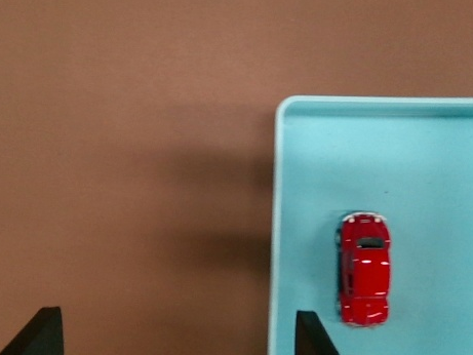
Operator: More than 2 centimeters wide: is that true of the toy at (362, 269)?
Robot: yep
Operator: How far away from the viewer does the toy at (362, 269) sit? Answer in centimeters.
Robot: 35.3 centimeters
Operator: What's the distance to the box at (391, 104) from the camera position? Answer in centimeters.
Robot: 28.8 centimeters
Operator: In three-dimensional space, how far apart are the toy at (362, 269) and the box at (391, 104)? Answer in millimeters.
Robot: 150 millimeters
